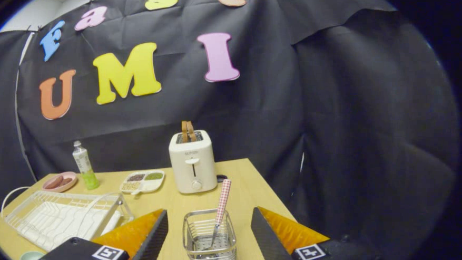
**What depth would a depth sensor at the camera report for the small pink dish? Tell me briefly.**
The small pink dish sits 635 mm from the camera.

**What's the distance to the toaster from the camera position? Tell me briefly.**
The camera depth at the toaster is 449 mm.

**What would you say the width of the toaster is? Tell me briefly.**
Measured across, the toaster comes to 119 mm.

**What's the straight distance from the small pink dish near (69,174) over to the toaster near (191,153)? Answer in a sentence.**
Taking depth into account, the small pink dish near (69,174) and the toaster near (191,153) are 725 mm apart.

